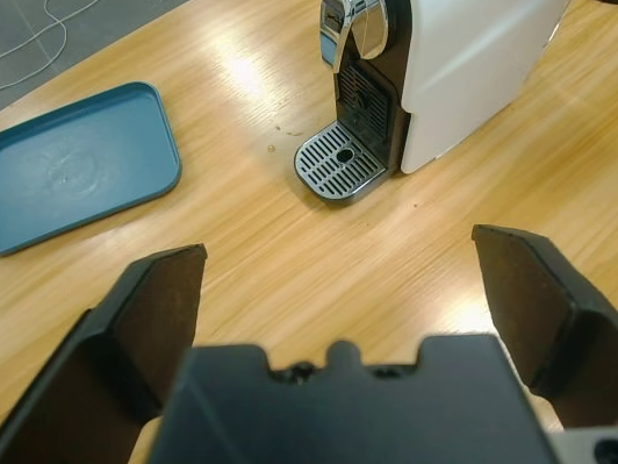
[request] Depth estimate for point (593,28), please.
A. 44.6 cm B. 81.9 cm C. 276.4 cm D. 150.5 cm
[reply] A.
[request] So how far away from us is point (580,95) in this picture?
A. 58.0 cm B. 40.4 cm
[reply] B.
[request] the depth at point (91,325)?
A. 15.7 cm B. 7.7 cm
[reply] B.
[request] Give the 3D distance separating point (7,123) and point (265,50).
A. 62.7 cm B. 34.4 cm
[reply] B.
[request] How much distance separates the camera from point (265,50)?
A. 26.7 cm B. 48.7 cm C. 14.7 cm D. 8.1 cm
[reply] B.
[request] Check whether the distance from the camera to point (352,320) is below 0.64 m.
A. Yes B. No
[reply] A.
